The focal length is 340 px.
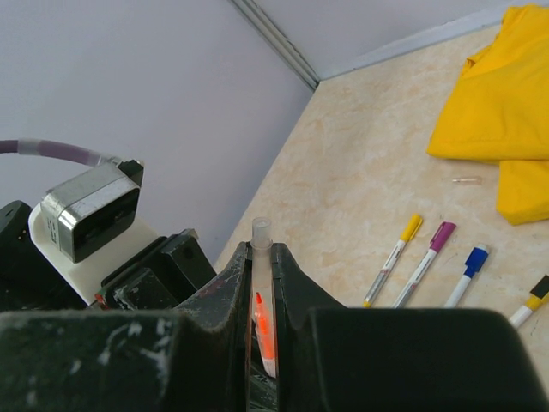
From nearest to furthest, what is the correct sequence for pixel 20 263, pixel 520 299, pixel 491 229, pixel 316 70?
pixel 20 263 < pixel 520 299 < pixel 491 229 < pixel 316 70

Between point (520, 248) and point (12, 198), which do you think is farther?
point (12, 198)

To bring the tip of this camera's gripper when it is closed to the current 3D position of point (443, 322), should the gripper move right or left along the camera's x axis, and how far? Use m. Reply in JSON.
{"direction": "right", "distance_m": 0.021}

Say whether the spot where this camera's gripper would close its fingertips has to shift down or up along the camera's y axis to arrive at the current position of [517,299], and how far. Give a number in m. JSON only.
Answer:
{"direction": "down", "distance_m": 0.067}

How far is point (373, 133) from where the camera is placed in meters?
0.62

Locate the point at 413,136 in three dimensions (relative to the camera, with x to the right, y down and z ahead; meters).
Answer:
(0.225, -0.117, 0.540)

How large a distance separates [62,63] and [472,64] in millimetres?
725

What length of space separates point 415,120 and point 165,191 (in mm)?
532

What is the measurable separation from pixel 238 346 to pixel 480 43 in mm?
651

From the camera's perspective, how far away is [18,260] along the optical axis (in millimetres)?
208

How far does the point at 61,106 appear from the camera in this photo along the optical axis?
638 mm

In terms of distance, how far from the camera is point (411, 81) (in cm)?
62.1

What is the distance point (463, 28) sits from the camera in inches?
23.46

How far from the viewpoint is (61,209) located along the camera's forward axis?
0.16 m

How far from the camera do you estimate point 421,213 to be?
45.2 centimetres

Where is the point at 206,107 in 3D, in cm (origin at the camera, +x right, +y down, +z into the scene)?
(-16.2, -24.0, 79.6)

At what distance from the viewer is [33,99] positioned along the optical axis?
0.61 meters

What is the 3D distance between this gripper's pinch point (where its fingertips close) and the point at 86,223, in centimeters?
9.0

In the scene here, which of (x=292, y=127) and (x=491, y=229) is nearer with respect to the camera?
(x=491, y=229)

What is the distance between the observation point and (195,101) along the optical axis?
780mm

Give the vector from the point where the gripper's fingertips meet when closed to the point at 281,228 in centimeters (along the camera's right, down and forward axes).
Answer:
(1.8, 1.9, 51.3)

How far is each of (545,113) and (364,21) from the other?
0.49 m

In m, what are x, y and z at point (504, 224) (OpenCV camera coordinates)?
(0.255, 0.017, 0.368)

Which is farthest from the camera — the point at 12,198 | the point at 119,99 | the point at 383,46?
the point at 383,46

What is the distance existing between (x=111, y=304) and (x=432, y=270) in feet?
1.16

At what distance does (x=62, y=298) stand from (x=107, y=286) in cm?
7.6

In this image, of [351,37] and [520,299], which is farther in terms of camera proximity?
[351,37]
